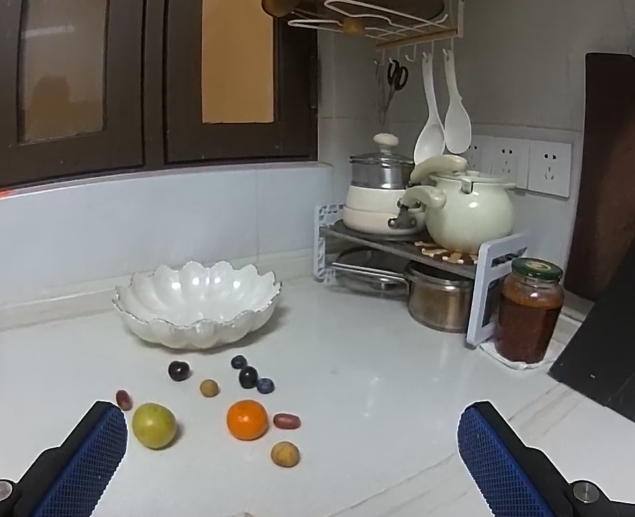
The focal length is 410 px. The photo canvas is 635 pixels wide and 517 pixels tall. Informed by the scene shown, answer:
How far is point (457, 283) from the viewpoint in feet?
2.088

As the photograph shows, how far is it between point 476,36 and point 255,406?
2.488ft

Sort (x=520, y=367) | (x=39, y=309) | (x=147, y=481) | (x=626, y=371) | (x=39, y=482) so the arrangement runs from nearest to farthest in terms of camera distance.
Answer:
(x=39, y=482) < (x=147, y=481) < (x=626, y=371) < (x=520, y=367) < (x=39, y=309)

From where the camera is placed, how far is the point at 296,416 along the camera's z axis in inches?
17.75

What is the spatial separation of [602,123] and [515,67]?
0.207 meters

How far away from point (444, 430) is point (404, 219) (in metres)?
0.415

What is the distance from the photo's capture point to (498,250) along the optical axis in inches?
22.58

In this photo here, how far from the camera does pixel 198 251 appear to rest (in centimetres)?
80.2

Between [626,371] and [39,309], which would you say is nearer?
[626,371]

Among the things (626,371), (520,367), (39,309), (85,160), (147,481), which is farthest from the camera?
(85,160)

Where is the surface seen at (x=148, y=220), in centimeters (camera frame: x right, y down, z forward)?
(-32.4, -7.6, 73.3)

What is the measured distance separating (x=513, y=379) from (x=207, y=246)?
616 millimetres

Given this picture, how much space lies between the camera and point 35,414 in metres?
0.395

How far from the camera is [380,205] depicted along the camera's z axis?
744 millimetres

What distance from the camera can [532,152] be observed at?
0.639m

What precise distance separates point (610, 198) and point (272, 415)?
575mm

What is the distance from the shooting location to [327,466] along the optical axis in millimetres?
370

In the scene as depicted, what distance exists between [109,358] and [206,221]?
0.347 metres

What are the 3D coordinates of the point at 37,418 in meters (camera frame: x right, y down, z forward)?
(-0.346, 0.195, 0.388)

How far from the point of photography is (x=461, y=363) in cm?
56.9

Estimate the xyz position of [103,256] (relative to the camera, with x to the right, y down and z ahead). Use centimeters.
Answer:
(-40.6, -0.9, 70.1)

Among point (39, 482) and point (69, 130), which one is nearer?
point (39, 482)

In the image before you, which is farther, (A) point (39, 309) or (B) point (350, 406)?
(A) point (39, 309)
